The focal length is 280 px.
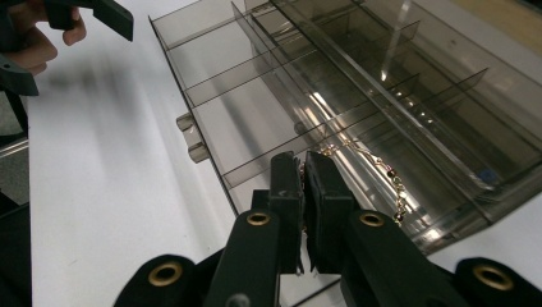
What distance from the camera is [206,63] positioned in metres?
0.324

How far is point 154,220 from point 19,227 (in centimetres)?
32.5

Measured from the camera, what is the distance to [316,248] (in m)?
0.076

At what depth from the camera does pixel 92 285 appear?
207 millimetres

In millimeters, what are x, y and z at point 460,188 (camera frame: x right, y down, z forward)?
(77, 14, 112)

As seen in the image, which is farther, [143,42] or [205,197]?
[143,42]

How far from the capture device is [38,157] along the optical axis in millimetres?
274

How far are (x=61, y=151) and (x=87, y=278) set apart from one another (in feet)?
0.446

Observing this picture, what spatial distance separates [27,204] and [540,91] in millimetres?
636

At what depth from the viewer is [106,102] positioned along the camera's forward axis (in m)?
0.306

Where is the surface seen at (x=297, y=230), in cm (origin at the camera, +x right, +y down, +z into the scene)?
(0.7, 2.1, 7.5)

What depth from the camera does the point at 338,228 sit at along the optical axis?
74 millimetres

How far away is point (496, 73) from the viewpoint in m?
0.205

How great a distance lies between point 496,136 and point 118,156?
33.0 centimetres

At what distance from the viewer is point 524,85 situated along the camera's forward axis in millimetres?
192

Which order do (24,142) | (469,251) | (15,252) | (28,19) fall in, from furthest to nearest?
(24,142)
(15,252)
(28,19)
(469,251)

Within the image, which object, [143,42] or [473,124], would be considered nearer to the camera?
[473,124]
